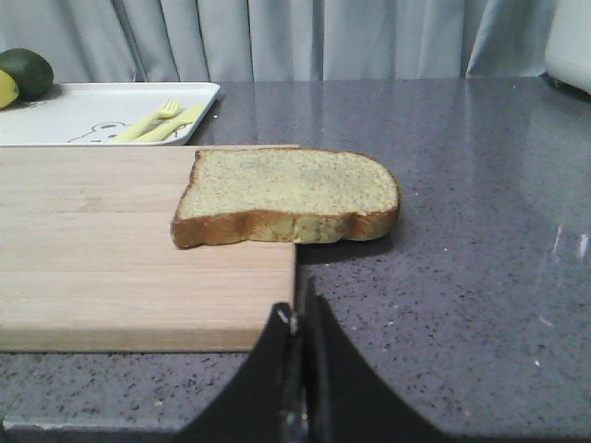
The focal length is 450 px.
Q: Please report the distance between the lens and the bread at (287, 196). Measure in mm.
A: Close to 284 millimetres.
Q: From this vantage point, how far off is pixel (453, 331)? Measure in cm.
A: Maybe 22.1 centimetres.
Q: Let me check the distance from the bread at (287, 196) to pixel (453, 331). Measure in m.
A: Estimated: 0.123 metres.
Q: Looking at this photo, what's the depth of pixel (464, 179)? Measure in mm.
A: Maybe 382 millimetres.
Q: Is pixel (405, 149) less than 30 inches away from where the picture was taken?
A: Yep
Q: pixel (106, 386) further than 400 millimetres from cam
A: Nope
